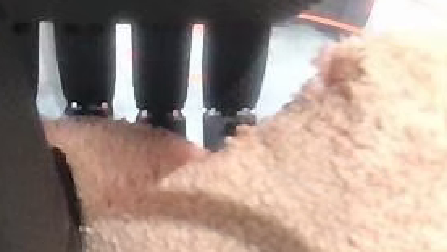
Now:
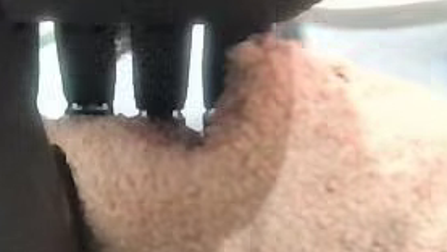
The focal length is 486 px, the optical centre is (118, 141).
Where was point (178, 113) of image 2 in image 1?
moved
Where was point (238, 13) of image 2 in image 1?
on the gripper
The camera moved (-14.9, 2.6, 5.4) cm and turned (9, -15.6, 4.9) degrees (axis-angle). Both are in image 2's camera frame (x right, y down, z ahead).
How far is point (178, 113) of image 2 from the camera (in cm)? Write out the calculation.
In image 1: it moved, so can't triangulate
Depth ≈ 10.8 cm
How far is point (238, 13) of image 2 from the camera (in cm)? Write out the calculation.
In image 1: it moves with the camera, so can't triangulate
Depth ≈ 7.7 cm
